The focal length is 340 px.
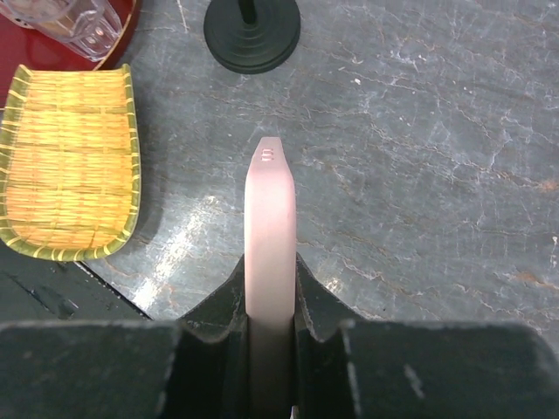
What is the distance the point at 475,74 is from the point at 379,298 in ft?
0.879

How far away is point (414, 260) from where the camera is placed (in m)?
0.362

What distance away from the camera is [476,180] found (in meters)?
0.363

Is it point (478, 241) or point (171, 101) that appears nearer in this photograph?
point (478, 241)

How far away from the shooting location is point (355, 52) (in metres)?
0.386

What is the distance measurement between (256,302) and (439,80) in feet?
1.257

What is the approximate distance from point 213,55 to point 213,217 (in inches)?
7.38

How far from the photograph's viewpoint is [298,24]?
1.255 feet

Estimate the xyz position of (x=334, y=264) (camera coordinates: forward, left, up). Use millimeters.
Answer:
(368, -60, -58)

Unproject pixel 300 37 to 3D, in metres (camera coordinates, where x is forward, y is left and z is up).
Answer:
(0.393, -0.027, 0.200)

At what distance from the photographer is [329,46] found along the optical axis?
38.9cm

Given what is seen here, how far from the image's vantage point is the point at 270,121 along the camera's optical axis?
15.26 inches

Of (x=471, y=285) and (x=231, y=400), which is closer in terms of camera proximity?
(x=231, y=400)

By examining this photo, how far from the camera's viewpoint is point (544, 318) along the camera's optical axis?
346mm

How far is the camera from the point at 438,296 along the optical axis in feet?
1.169

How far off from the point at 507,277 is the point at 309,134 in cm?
25.7

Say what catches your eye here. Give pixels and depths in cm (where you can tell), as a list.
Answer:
- clear cup [74, 21]
- phone [269, 219]: 8.2 cm

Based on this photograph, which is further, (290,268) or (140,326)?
(290,268)
